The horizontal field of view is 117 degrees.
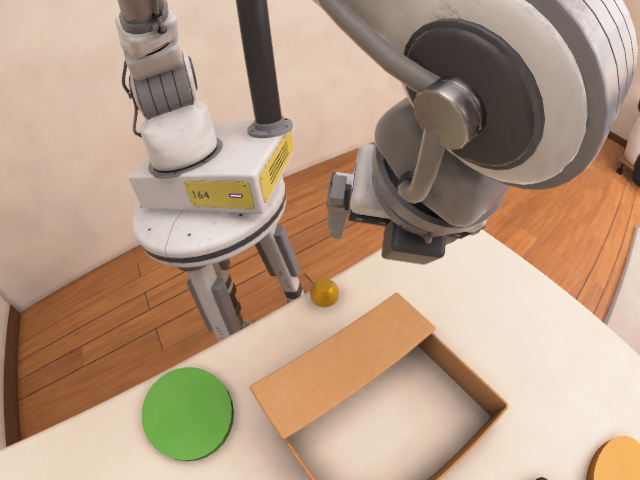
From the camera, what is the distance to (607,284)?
4.052ft

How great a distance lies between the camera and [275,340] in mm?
350

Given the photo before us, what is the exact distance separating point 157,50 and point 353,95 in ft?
6.380

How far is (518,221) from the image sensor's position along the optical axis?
1.655 m

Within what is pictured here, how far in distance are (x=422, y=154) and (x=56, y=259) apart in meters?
2.079

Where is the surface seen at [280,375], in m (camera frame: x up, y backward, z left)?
(-0.123, -0.266, 0.036)

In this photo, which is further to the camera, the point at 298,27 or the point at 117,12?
the point at 298,27

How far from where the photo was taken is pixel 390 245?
17.1 cm

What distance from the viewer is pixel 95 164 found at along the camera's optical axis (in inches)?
51.89

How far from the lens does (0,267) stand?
1157mm

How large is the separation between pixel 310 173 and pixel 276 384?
6.474 feet

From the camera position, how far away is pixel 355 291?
1.294ft

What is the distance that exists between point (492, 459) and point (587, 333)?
0.223m

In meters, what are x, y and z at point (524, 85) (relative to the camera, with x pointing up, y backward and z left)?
(0.029, -0.046, -0.039)

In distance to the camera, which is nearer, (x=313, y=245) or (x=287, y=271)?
(x=287, y=271)

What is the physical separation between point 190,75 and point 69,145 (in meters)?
1.314

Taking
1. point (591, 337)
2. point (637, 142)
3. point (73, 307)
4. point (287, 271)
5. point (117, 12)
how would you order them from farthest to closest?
point (637, 142)
point (73, 307)
point (117, 12)
point (287, 271)
point (591, 337)

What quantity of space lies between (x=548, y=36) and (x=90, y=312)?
6.241 ft

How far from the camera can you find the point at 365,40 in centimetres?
6.4

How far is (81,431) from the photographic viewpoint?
253 millimetres

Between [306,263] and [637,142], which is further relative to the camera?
[637,142]

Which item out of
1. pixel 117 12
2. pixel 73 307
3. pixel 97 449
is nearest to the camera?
pixel 97 449

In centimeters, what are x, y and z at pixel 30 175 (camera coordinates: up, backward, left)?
(32.9, -109.6, 147.7)
